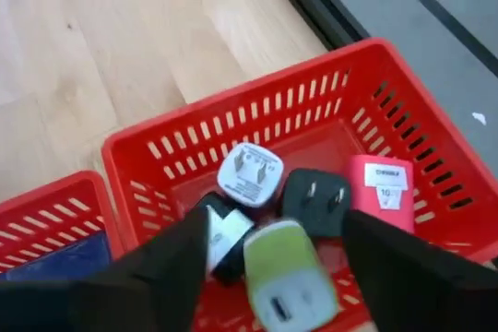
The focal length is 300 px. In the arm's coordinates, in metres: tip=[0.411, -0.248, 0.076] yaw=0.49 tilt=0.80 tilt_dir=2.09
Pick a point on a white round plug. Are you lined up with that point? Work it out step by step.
White round plug: pixel (250, 176)
Where the gripper would land if lowered straight down: (273, 222)
Gap right in the picture ~ -0.009 m
Gap up in the picture ~ 0.024 m
Picture right, in the arm's axes = (cos(yaw), sin(yaw)) = (cos(0.49), sin(0.49)) = (0.882, 0.471)
Picture up, in the arm's axes = (-sin(yaw), cos(yaw)) = (-0.471, 0.882)
Move = gap right * picture right + gap up * picture up = -0.009 * (0.882, 0.471) + 0.024 * (-0.471, 0.882) = (-0.019, 0.017) m
New position = tip + move = (0.411, -0.248) + (-0.019, 0.017) = (0.392, -0.231) m
Distance to move = sqrt((-0.019)**2 + 0.017**2) = 0.025 m
Lined up (within 0.02 m)? 0.025 >= 0.02, so no
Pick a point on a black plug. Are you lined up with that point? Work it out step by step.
Black plug: pixel (315, 199)
Where the gripper would land if lowered straight down: (273, 222)
Gap right in the picture ~ 0.019 m
Gap up in the picture ~ 0.012 m
Picture right, in the arm's axes = (cos(yaw), sin(yaw)) = (cos(0.49), sin(0.49)) = (0.882, 0.471)
Picture up, in the arm's axes = (-sin(yaw), cos(yaw)) = (-0.471, 0.882)
Move = gap right * picture right + gap up * picture up = 0.019 * (0.882, 0.471) + 0.012 * (-0.471, 0.882) = (0.011, 0.020) m
New position = tip + move = (0.411, -0.248) + (0.011, 0.020) = (0.422, -0.228) m
Distance to move = sqrt(0.011**2 + 0.020**2) = 0.023 m
Lined up (within 0.02 m)? 0.023 >= 0.02, so no
